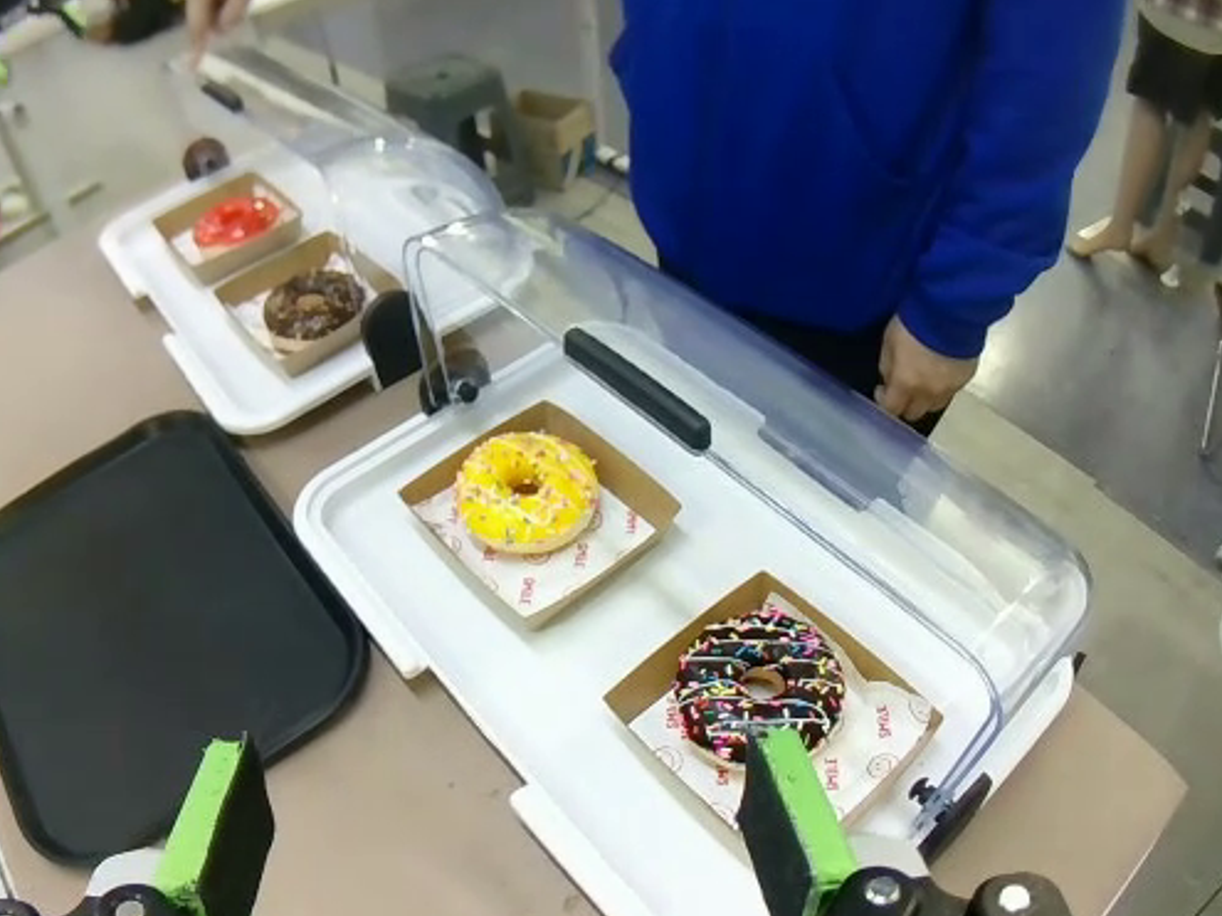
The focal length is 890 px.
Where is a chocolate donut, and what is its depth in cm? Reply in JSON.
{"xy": [304, 307], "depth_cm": 75.2}
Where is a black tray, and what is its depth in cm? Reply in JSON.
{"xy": [146, 613], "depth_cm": 58.3}
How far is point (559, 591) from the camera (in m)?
0.559
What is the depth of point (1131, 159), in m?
2.000
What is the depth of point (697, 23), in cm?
60.1
